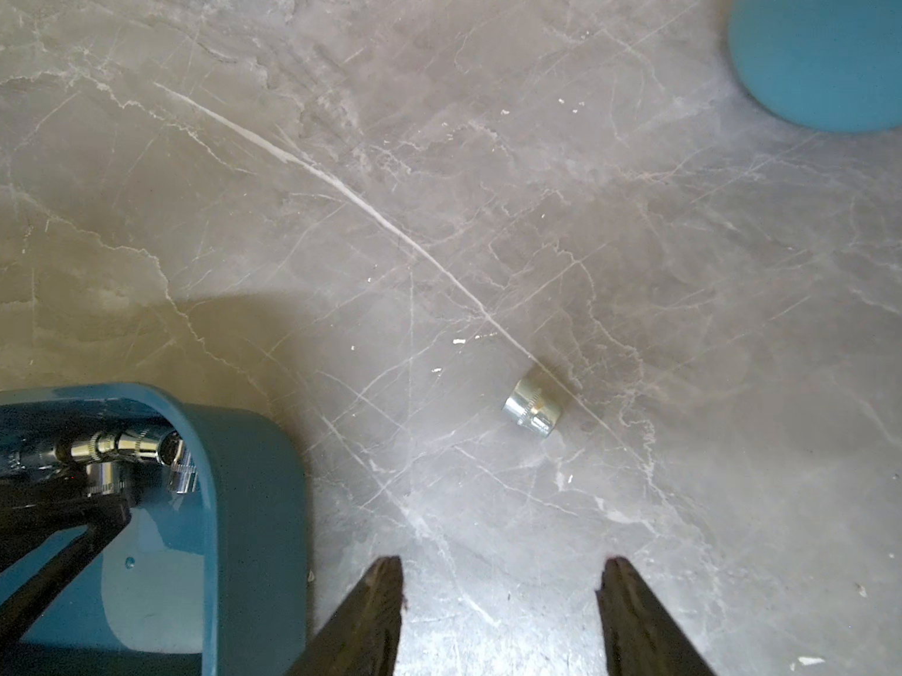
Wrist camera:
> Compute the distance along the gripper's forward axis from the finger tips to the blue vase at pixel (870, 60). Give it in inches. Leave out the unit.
4.3
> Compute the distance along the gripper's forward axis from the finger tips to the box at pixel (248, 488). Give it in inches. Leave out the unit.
2.2
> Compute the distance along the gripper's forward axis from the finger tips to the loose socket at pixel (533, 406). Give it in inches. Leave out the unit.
3.2
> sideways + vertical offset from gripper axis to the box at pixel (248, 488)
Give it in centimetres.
9.7 left / 2.8 down
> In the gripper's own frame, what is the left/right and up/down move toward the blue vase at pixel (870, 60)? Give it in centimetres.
13.5 right / 11.3 up
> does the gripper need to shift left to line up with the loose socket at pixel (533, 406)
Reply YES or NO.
NO
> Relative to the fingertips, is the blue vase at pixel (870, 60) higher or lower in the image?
higher
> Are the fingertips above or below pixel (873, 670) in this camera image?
above
